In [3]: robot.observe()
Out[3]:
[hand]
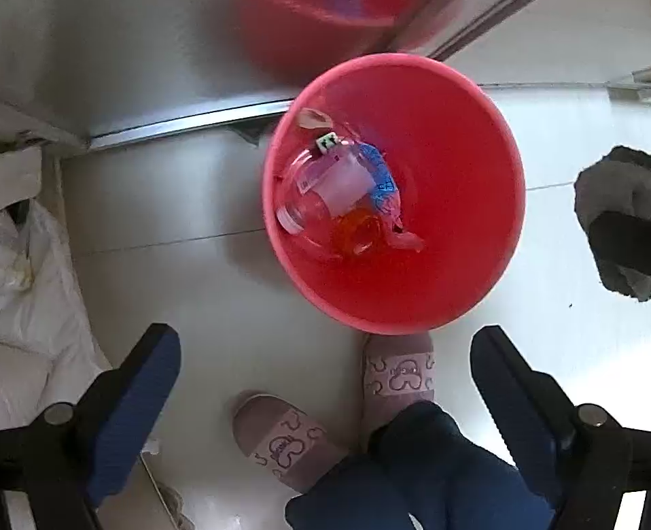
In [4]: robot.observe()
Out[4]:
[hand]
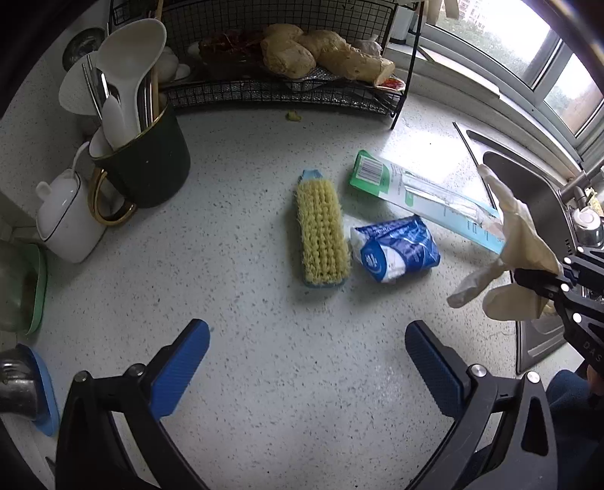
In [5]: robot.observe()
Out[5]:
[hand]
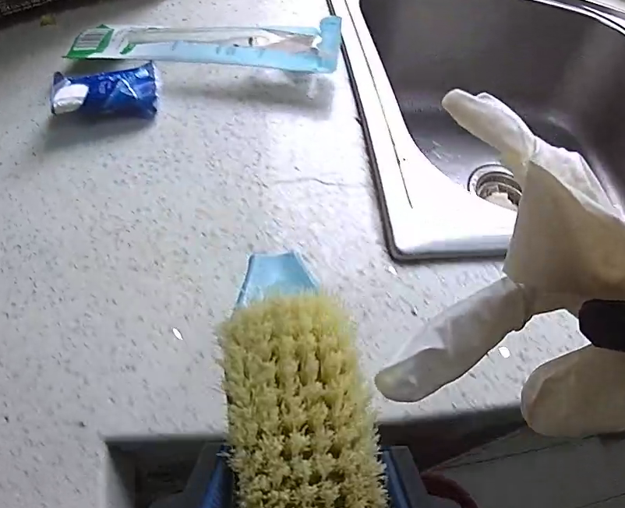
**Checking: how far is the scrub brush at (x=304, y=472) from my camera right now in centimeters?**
The camera is 9.6 cm from the scrub brush at (x=304, y=472).

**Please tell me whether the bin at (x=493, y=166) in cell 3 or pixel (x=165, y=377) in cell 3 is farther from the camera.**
The bin at (x=493, y=166) in cell 3 is deeper.

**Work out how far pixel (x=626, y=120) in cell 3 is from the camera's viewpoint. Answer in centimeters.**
61.0 cm or so.

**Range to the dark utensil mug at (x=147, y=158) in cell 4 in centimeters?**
I'd say 14.8 cm.

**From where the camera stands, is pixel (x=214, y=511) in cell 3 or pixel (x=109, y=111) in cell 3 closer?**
Looks like pixel (x=109, y=111) in cell 3.

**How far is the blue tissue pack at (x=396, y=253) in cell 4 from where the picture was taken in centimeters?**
The camera is 18.0 cm from the blue tissue pack at (x=396, y=253) in cell 4.

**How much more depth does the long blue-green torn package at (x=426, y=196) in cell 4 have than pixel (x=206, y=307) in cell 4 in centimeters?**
3.6 cm farther.

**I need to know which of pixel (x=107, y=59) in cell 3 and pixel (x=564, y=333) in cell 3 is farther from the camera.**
Pixel (x=564, y=333) in cell 3 is the farther one.

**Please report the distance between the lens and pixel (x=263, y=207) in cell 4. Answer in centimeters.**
Maybe 21.6 cm.

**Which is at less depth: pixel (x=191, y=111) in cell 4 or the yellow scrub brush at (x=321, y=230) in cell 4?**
The yellow scrub brush at (x=321, y=230) in cell 4 is nearer.

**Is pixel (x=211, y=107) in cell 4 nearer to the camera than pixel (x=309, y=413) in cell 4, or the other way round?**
Going with pixel (x=309, y=413) in cell 4.

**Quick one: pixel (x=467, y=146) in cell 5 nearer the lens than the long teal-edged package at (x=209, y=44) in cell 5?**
No.

